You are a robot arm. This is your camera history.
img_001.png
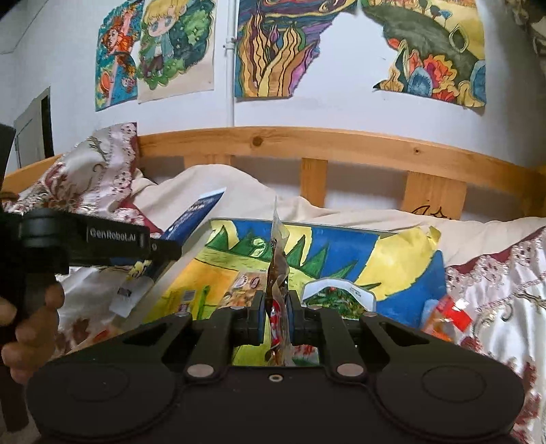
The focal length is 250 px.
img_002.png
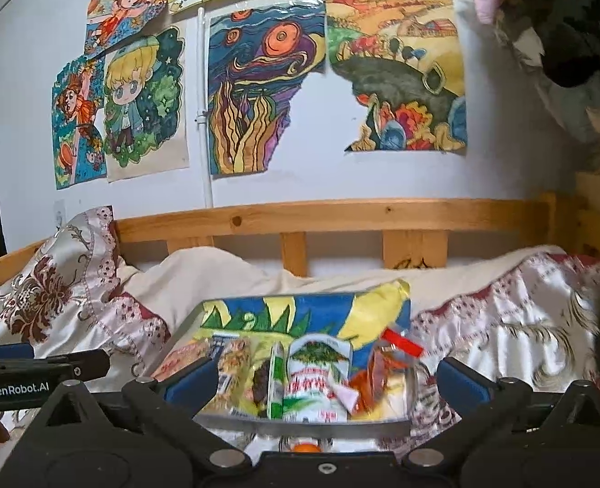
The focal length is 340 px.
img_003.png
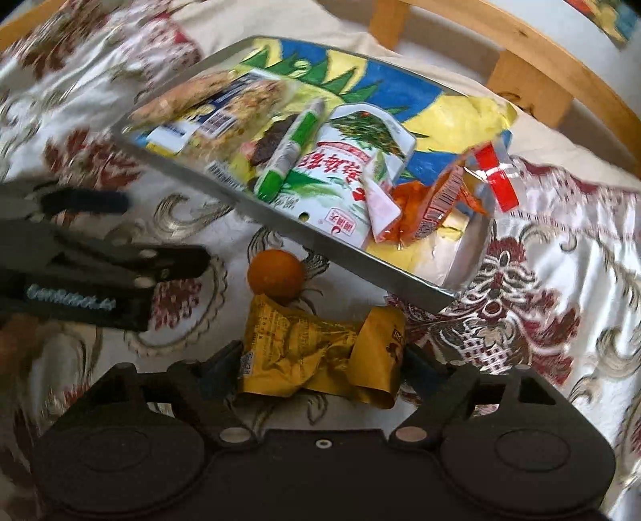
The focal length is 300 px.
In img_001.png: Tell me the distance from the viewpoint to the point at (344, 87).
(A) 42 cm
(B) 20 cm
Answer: A
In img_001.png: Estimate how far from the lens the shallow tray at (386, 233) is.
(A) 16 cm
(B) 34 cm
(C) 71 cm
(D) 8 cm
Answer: B
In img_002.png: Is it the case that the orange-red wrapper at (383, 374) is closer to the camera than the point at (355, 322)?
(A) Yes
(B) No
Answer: A
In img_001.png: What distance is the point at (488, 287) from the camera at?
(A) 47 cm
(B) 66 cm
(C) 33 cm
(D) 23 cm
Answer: D
